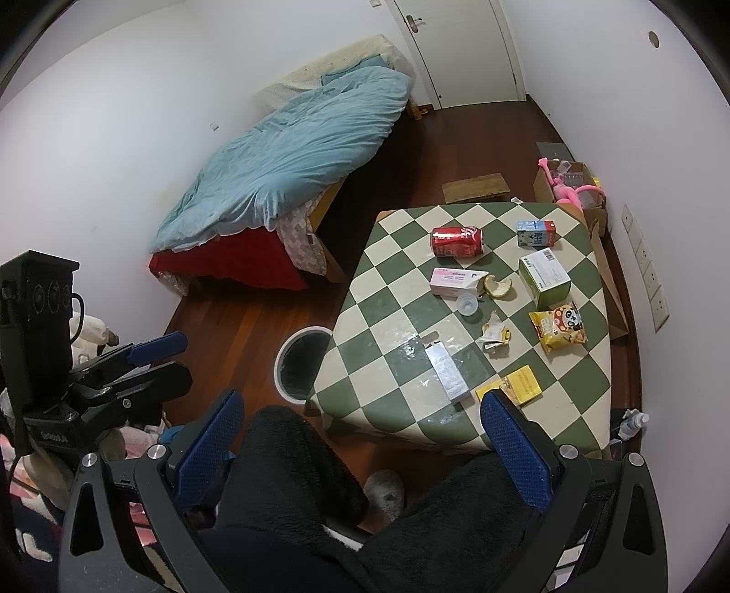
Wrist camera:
Operator: If you measured straight from point x=463, y=101 to point x=202, y=304 with a ruler, what would you get?
Robot: 283.1cm.
Operator: What's the z-distance of point x=200, y=186 from the camera?
Robot: 170.1cm.
Operator: So how far away from us is point x=253, y=411 in this picture?
Robot: 113.0cm.
Operator: What's the camera's distance to point x=446, y=403?
Robot: 43.5cm.
Operator: Give the depth of point x=283, y=191 relative to the camera.
Robot: 85.6cm.
Operator: How far away from the viewer does point x=463, y=101 sit?
Robot: 196.7cm.
Operator: Estimate depth: point x=202, y=304.
Robot: 180.2cm.
Operator: Say the depth of point x=466, y=326.
Robot: 49.6cm.
